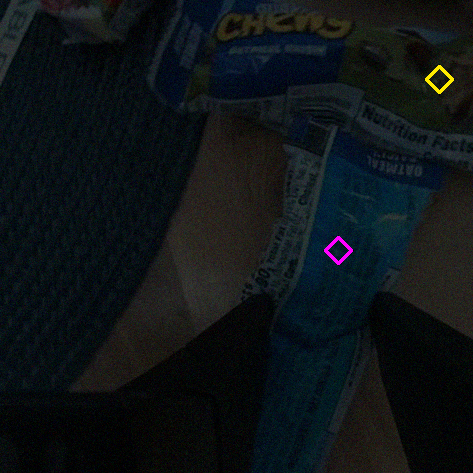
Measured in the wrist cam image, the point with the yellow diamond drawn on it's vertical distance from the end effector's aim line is two inches up.
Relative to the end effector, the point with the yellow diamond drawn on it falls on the right.
